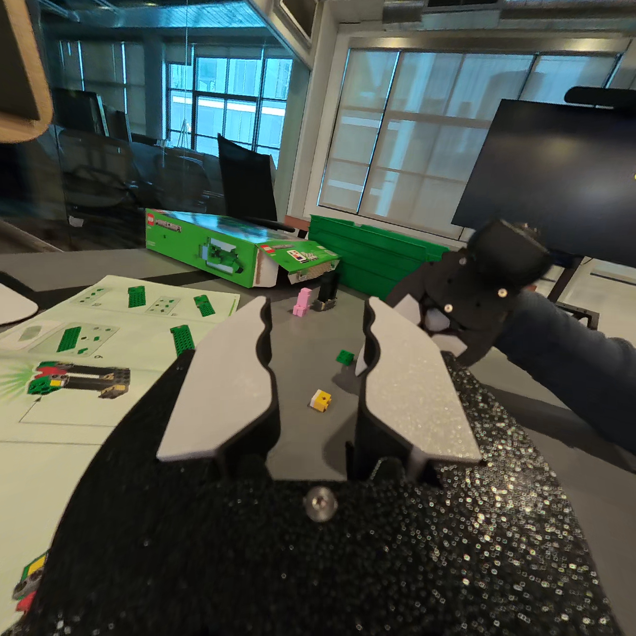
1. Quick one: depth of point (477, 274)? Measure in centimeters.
~22.9cm
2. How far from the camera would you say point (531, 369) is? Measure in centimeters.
~28.9cm
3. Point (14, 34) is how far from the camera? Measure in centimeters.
~24.1cm
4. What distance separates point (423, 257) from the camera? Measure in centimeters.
~49.5cm
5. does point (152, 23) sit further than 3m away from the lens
Yes
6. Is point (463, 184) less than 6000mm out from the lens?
Yes
